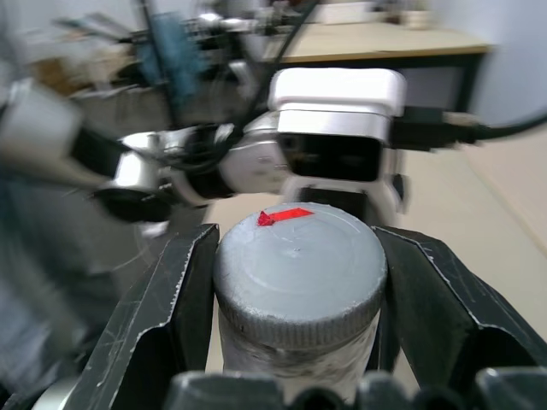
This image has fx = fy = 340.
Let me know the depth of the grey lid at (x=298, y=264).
It's roughly 0.087 metres from the lens.
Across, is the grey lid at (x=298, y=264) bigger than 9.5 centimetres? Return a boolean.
False
